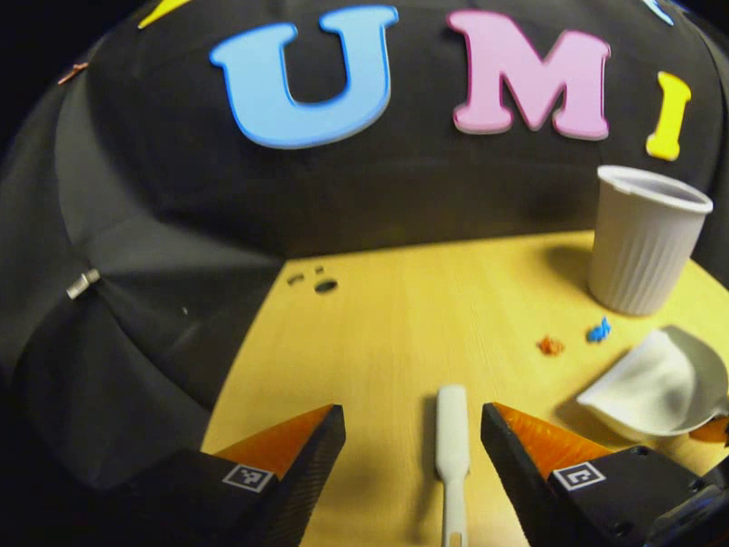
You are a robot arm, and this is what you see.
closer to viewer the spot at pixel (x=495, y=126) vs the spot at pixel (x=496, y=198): spot at pixel (x=495, y=126)
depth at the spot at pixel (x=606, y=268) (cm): 37.0
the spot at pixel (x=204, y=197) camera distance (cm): 52.9
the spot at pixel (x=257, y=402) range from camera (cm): 37.0
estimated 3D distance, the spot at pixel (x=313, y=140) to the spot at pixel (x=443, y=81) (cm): 25.8
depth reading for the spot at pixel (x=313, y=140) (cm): 46.5
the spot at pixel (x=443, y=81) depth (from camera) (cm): 38.3
